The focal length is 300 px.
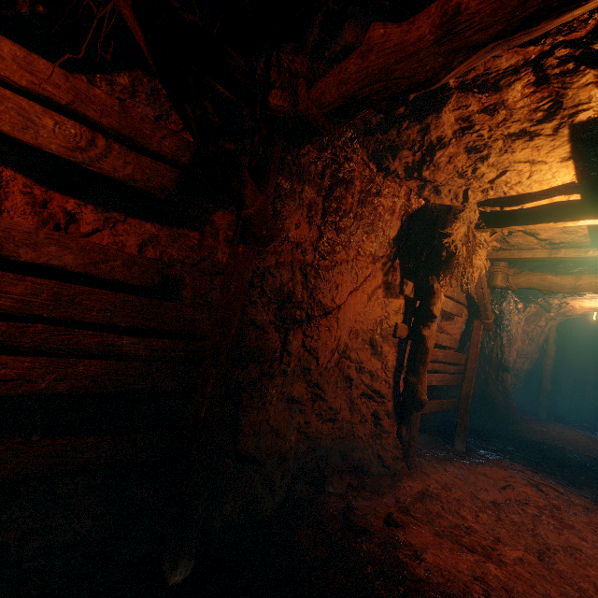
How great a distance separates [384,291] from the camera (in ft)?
16.1

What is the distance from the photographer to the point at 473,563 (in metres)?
2.88

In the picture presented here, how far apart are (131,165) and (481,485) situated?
6.55 m

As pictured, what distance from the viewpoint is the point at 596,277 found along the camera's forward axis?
5523mm

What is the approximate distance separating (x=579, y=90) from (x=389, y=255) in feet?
9.22

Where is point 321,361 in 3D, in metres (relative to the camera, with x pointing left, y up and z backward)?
(-0.31, -0.84, -4.02)

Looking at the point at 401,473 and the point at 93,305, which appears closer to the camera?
the point at 93,305

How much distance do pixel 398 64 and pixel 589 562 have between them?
5.49 m

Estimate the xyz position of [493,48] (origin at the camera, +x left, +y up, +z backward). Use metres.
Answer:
(-1.01, 1.30, -1.55)

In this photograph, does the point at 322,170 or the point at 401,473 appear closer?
the point at 322,170

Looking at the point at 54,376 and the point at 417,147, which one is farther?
the point at 417,147

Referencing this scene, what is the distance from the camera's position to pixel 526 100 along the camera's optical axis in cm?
265

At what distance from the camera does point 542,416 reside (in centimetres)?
1241

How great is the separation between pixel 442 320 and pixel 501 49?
5.74 m

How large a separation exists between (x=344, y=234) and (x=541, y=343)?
43.6 ft

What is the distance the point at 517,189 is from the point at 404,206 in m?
1.51

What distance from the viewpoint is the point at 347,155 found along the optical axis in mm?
3914

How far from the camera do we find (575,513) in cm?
449

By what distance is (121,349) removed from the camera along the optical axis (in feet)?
7.19

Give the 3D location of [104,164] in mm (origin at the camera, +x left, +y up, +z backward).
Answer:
(1312, 903, -2014)

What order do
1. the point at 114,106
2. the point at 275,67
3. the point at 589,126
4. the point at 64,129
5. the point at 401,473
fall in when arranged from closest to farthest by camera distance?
the point at 64,129 < the point at 114,106 < the point at 275,67 < the point at 589,126 < the point at 401,473

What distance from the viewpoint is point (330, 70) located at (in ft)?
7.64

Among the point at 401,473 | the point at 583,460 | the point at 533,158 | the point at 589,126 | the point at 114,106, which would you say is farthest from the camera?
the point at 583,460
